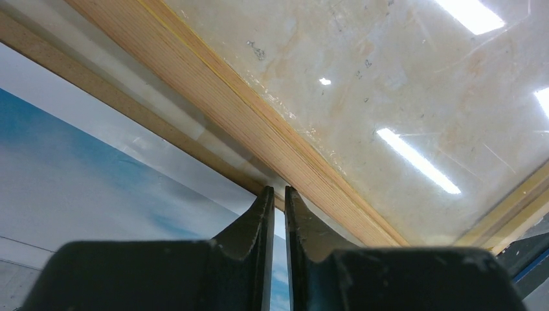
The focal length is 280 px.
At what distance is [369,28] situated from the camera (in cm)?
13.3

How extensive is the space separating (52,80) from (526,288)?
47.1cm

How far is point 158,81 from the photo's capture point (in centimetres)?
11.4

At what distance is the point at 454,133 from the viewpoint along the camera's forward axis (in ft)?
0.601

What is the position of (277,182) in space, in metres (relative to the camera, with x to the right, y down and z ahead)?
(-0.001, 0.015, 0.155)

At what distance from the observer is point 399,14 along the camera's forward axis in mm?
134

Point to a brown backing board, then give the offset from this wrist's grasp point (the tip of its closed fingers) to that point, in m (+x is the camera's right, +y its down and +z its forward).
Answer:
[83,81], offset (-0.075, -0.047, -0.043)

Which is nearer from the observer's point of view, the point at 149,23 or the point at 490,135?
the point at 149,23

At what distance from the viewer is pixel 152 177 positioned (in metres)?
0.129

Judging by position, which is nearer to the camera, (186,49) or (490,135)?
(186,49)

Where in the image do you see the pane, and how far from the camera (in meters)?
(402, 98), 0.157 meters

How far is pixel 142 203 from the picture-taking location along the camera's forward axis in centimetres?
13.2

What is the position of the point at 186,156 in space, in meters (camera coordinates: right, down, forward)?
(-0.043, 0.000, 0.131)

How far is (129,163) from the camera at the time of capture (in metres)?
0.123

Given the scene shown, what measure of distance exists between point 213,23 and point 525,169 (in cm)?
26.5

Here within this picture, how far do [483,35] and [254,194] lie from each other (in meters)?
0.156

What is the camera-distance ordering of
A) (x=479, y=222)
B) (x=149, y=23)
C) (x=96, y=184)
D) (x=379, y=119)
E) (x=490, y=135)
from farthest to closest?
(x=479, y=222)
(x=490, y=135)
(x=379, y=119)
(x=96, y=184)
(x=149, y=23)

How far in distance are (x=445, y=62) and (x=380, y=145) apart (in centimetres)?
5.7

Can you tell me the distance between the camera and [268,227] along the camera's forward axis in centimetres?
8.8
